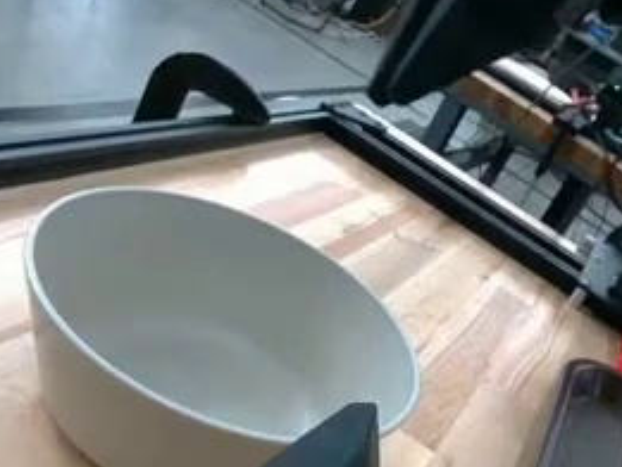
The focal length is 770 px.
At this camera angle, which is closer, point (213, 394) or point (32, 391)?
point (32, 391)

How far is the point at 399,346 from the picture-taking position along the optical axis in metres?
0.359

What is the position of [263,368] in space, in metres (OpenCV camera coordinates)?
(-0.023, 0.069, 0.401)

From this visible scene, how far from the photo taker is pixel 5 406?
12.66 inches

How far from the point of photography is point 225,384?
0.385 m

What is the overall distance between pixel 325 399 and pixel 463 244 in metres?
0.375

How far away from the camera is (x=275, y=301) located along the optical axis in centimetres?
40.6

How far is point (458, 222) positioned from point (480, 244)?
3.8 centimetres

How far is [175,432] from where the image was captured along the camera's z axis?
266 millimetres

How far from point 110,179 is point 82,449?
0.254m

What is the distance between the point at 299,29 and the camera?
17.957 feet

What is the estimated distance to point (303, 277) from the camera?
40.4cm

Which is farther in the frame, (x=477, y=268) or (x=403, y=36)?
(x=477, y=268)

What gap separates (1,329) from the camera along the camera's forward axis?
1.180 feet

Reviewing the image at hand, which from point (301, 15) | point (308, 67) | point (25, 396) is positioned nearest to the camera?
point (25, 396)

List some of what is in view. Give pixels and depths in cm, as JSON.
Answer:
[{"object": "bowl", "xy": [213, 375], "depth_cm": 38.8}]

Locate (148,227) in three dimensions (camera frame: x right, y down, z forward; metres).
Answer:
(-0.074, -0.002, 0.385)

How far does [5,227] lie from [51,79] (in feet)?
9.467
